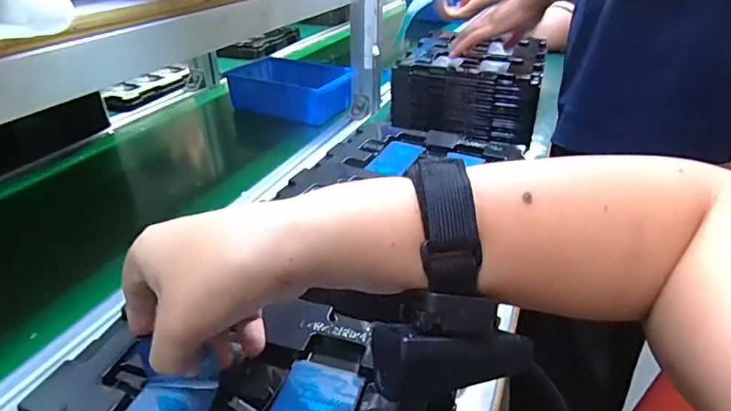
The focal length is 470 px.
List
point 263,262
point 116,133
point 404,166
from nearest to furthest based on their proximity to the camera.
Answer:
point 263,262 → point 404,166 → point 116,133

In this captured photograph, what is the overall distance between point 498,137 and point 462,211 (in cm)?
55.2

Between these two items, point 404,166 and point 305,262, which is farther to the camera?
point 404,166

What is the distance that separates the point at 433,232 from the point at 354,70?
64.1 cm

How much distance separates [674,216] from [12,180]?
74.5 centimetres

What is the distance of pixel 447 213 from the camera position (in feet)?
0.68

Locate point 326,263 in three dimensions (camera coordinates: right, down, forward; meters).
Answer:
(-0.017, 0.025, 0.208)

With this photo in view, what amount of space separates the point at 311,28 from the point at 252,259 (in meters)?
1.32

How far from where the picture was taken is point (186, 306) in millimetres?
210

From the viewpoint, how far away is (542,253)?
21.0cm

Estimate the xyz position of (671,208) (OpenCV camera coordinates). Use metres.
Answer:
(0.136, 0.001, 0.207)

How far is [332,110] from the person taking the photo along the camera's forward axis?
80.3cm

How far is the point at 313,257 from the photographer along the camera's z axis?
0.21 meters

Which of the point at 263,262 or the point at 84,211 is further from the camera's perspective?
the point at 84,211

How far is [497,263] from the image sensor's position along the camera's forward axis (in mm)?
213

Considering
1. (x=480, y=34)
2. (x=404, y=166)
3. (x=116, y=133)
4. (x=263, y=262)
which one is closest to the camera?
(x=263, y=262)

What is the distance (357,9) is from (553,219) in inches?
24.63

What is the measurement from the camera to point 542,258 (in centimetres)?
21.0

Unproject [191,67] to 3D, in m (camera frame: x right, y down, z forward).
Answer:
(-0.342, -0.273, 0.940)

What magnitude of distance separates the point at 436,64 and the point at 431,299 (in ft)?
1.97

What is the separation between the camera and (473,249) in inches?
8.30

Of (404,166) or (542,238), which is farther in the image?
(404,166)

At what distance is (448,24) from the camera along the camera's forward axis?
0.98 metres
